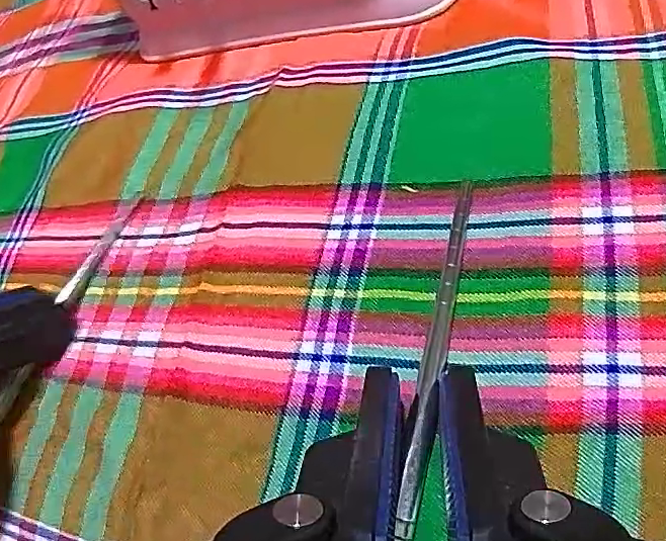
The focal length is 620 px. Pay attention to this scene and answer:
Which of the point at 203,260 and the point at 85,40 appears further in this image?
the point at 85,40

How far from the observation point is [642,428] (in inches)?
4.24

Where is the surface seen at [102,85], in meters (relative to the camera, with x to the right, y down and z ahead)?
(-0.105, -0.080, 0.257)

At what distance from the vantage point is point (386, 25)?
0.687 ft

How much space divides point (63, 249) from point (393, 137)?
12.0cm

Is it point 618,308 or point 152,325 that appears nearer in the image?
point 618,308

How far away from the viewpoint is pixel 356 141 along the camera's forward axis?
7.09 inches

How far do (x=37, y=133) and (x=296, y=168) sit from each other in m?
0.149

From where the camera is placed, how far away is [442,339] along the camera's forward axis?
0.135 metres

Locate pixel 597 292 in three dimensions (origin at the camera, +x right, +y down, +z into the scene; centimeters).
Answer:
(5.7, 0.5, 12.7)

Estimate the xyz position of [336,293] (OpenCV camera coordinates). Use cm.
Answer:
(0.1, 0.6, 15.3)

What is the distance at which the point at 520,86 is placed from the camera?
0.168 m

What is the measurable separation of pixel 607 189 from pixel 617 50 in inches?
2.13

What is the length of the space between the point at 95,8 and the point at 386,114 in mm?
225

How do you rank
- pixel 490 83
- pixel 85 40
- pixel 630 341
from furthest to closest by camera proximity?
pixel 85 40 → pixel 490 83 → pixel 630 341

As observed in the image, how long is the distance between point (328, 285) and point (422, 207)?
0.102ft

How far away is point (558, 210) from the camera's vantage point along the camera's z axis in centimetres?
14.2

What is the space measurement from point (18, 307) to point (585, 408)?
152mm

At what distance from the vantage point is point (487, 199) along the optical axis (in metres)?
0.151

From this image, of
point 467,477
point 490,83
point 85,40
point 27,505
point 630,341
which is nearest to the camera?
point 467,477

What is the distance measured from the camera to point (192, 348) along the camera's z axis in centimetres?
16.0

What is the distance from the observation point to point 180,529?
132 millimetres

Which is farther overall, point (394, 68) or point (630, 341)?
point (394, 68)
